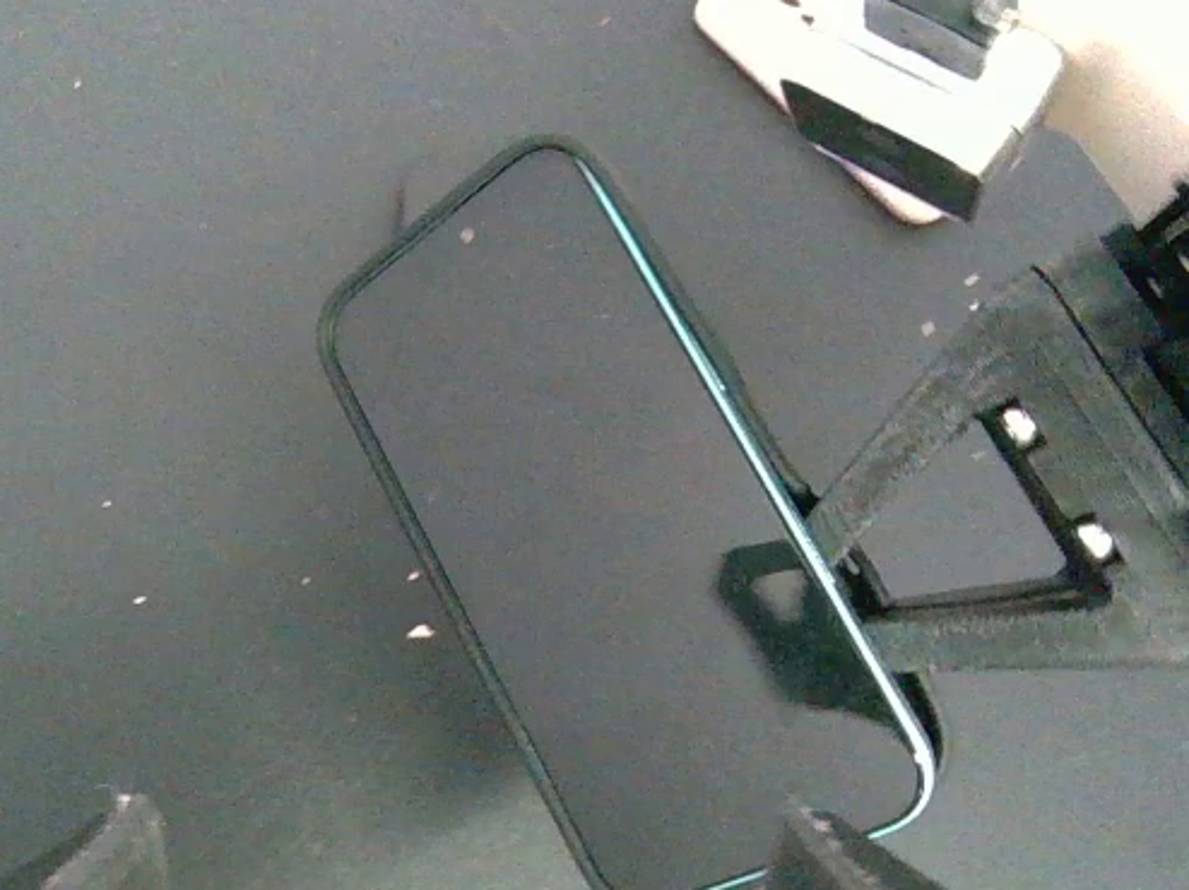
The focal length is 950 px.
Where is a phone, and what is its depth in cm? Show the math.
Position in the image: (583, 475)
Edge pixels: (452, 632), (776, 447)
Span in the image = √((776 - 452)² + (632 - 447)²) = 373 px
True span ≈ 7.7 cm
Depth = focal length · true span / span in the image = 950 · 7.7 / 373 = 19.6 cm
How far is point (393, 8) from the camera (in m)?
0.398
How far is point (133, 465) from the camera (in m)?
0.282
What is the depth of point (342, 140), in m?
0.358
